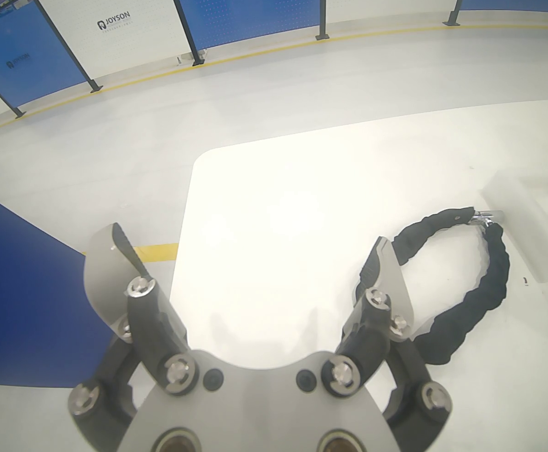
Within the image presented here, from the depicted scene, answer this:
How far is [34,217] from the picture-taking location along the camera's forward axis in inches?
55.61

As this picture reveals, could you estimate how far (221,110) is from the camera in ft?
5.978

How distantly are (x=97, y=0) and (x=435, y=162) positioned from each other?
11.261ft

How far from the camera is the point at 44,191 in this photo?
5.134ft

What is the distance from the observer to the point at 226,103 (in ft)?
6.128

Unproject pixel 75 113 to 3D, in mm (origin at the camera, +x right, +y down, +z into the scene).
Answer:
(-2328, -1333, 2334)

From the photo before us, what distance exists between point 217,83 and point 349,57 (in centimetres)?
128.2

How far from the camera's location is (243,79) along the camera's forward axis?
209.6 cm

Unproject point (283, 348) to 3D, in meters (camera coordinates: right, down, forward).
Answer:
(0.012, 0.150, 0.267)

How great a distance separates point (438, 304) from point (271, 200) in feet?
0.934

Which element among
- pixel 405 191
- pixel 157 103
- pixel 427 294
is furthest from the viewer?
pixel 157 103

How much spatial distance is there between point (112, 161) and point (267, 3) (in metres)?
2.224

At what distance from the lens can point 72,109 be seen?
241.5 centimetres

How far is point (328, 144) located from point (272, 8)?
2.738 metres

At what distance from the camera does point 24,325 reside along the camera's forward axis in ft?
1.837

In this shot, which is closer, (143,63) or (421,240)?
(421,240)

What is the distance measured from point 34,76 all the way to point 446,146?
4.479m

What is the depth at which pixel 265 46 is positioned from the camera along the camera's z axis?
2501 mm

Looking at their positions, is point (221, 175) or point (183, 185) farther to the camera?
point (183, 185)

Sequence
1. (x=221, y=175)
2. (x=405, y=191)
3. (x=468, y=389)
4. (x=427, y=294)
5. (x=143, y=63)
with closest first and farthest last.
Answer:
(x=468, y=389), (x=427, y=294), (x=405, y=191), (x=221, y=175), (x=143, y=63)

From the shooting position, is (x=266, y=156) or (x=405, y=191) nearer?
(x=405, y=191)

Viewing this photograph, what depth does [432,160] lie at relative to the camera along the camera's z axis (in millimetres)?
405

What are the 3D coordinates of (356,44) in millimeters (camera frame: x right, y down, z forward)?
(839, -1844, 2188)
